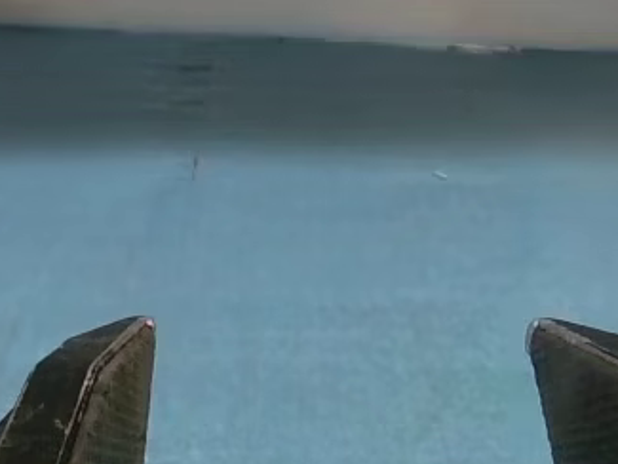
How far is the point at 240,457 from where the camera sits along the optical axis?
19.9cm

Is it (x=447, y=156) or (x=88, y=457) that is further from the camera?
(x=447, y=156)

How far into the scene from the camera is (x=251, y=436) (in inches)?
8.11

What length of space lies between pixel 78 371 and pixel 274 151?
285 mm

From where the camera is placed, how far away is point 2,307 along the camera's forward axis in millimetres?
247

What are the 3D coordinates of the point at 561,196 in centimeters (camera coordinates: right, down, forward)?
(10.9, -1.5, 33.5)

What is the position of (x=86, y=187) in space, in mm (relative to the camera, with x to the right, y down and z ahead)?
(-96, -19, 320)

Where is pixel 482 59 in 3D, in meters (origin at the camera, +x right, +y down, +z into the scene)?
(0.105, -0.105, 0.477)

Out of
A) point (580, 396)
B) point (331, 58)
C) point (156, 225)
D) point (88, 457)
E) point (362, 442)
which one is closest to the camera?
point (88, 457)

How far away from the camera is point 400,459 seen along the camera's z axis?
20.2 centimetres

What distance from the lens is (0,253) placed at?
274 millimetres

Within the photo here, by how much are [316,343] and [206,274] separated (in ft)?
0.17

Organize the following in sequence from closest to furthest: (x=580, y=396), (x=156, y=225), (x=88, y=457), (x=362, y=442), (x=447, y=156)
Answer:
(x=88, y=457) → (x=580, y=396) → (x=362, y=442) → (x=156, y=225) → (x=447, y=156)

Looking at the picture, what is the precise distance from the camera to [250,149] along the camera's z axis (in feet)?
1.18

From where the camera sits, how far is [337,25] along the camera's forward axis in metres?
0.49

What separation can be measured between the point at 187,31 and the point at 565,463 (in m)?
0.44

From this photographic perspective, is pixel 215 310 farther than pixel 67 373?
Yes

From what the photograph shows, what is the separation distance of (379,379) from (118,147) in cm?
18.8

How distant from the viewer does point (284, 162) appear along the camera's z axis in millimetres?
350

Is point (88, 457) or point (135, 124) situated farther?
point (135, 124)

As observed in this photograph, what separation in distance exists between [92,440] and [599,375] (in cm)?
5.7

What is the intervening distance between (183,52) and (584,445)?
0.41 metres

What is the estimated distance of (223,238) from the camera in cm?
29.2
